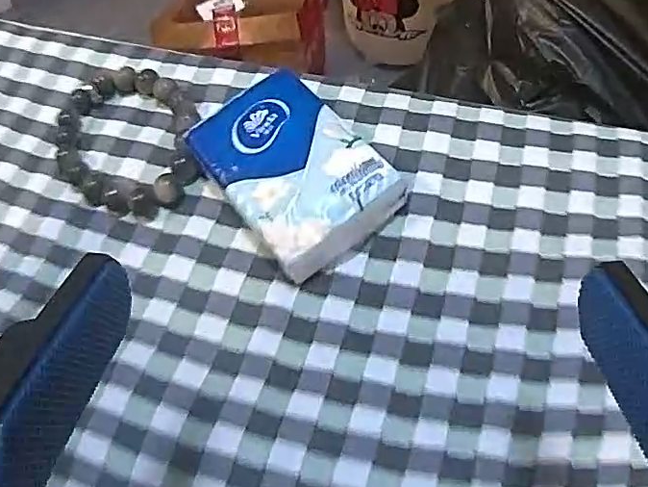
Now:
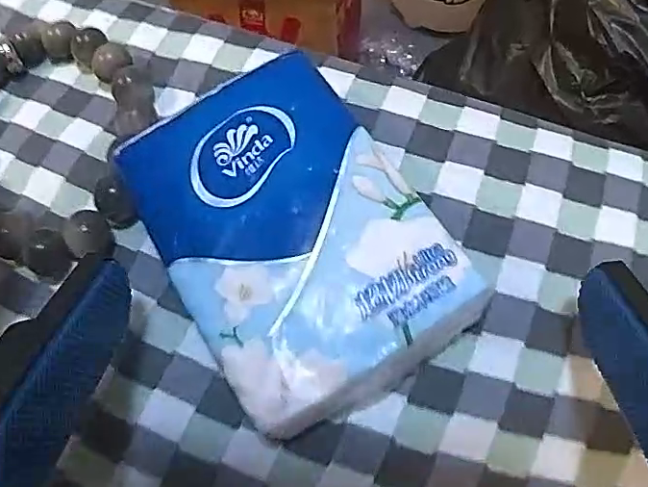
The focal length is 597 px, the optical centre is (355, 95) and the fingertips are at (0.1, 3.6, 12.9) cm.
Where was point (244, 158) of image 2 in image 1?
[262, 126]
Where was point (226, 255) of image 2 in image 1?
[258, 176]
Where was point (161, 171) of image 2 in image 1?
[211, 143]
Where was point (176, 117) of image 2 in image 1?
[213, 116]
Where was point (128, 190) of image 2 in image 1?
[192, 157]
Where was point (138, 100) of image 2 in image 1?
[188, 109]
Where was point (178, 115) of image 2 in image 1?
[214, 115]
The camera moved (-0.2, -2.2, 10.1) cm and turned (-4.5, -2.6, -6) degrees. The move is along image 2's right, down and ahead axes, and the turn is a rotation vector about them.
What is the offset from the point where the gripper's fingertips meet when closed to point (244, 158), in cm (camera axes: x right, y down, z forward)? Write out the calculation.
In image 1: (262, 126)
Lens distortion: small
With the camera's turn undone = (262, 126) rotated by (4.5, 2.6, 6) degrees = (289, 71)
Shift in y = 71 − 158 = -87 px
Pixels from centre = 71 − 95 = -24 px
Depth = (focal length × move down − pixels from centre × move ahead) / shift = (597 × (-2.2) − (-24) × 10.1) / (-87) = (-1313.4 − (-242.4)) / (-87) = -1071 / (-87) = 12.3 cm
Right of the camera = (x − centre x) × depth / focal length = (244 − 355) × 12.3 / 597 = -2.3 cm
Down from the camera = (y − centre y) × depth / focal length = (158 − 95) × 12.3 / 597 = 1.3 cm
From the fingertips = (right, down, depth) − fingertips = (-2.3, 1.3, 12.3) − (0.1, 3.6, 12.9) = (-2.4, -2.3, -0.6) cm
Between the fingers? no
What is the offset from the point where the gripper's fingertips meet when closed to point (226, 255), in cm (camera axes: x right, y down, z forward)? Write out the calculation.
In image 1: (258, 176)
Lens distortion: small
With the camera's turn undone = (258, 176) rotated by (4.5, 2.6, 6) degrees = (281, 119)
Shift in y = 119 − 255 = -136 px
Pixels from centre = 119 − 95 = 24 px
Depth = (focal length × move down − pixels from centre × move ahead) / shift = (597 × (-2.2) − 24 × 10.1) / (-136) = (-1313.4 − 242.4) / (-136) = -1555.8 / (-136) = 11.4 cm
Right of the camera ≈ -2.6 cm
Down from the camera ≈ 3.2 cm
From the fingertips = (right, down, depth) − fingertips = (-2.6, 3.2, 11.4) − (0.1, 3.6, 12.9) = (-2.7, -0.4, -1.5) cm
Between the fingers? maybe
